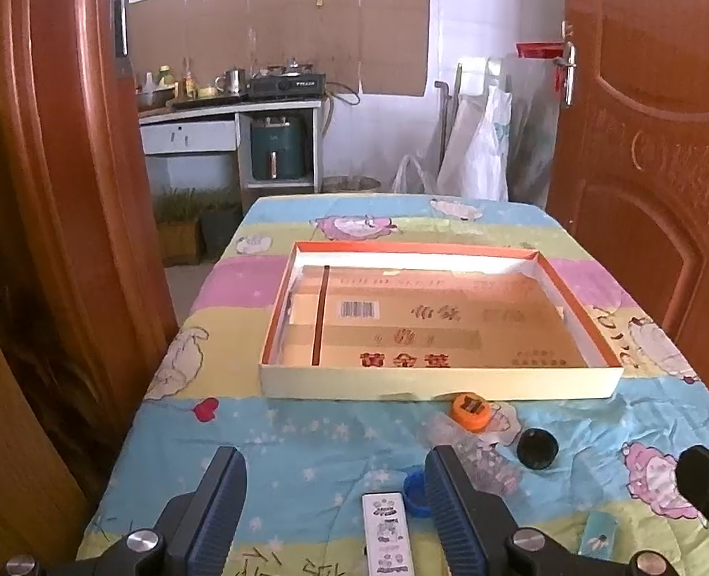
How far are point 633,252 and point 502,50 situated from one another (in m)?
1.670

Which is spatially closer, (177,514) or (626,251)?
(177,514)

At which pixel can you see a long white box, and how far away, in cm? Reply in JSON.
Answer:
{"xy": [391, 553], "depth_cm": 20.4}

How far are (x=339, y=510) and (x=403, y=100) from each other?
2.180 meters

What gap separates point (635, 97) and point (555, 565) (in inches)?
39.66

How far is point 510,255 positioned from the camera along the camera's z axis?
507mm

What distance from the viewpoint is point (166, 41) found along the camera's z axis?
1893 millimetres

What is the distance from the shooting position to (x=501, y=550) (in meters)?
0.068

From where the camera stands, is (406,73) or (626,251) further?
(406,73)

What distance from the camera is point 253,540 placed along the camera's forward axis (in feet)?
0.705

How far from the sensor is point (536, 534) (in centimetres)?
7.0

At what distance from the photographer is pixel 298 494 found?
0.247m

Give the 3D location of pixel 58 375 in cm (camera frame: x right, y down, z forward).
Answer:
(-20.1, 5.4, 24.0)

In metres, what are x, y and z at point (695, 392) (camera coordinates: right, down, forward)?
(0.347, 0.091, 0.329)

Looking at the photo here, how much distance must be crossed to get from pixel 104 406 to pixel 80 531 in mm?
96

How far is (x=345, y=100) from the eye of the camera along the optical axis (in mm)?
2079

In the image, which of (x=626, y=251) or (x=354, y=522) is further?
(x=626, y=251)

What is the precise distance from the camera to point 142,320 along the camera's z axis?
335 mm
